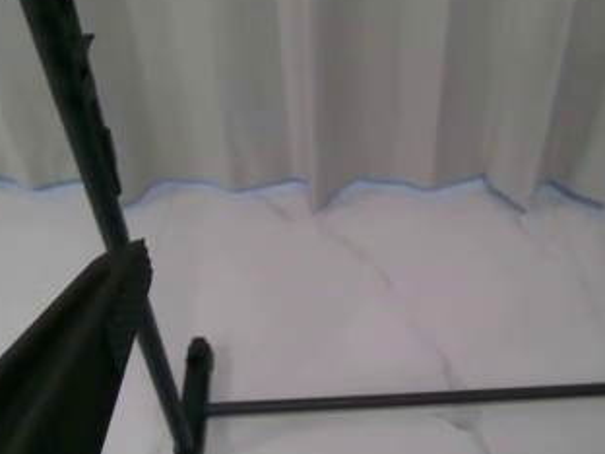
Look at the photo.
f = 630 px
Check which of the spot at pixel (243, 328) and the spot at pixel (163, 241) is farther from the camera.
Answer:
spot at pixel (163, 241)
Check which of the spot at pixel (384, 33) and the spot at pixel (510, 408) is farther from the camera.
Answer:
spot at pixel (384, 33)
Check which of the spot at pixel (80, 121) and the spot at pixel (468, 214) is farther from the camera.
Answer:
spot at pixel (468, 214)
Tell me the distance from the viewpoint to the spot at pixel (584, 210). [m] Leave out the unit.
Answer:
1.299
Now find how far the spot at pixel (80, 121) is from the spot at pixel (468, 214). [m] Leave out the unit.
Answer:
0.980
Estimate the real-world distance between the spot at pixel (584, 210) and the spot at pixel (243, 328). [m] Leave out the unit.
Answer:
0.761
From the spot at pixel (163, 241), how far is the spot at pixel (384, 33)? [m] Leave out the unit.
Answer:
0.577
